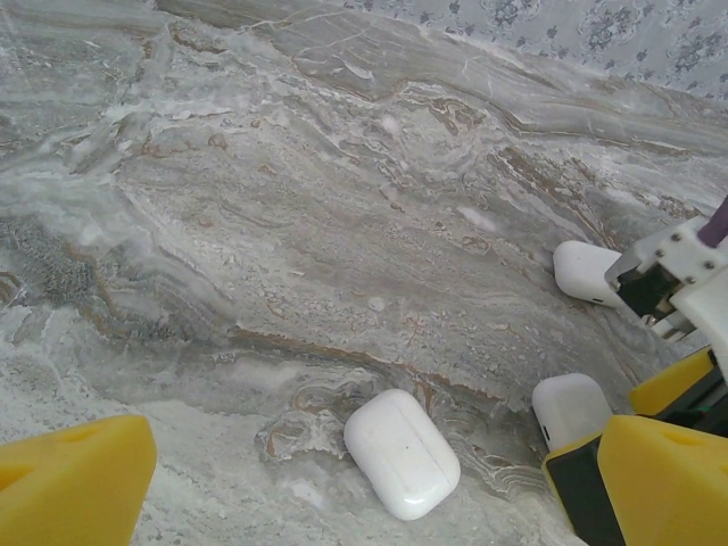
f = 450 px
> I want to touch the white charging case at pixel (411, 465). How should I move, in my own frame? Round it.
right 0.02 m, down 0.11 m, forward 0.09 m
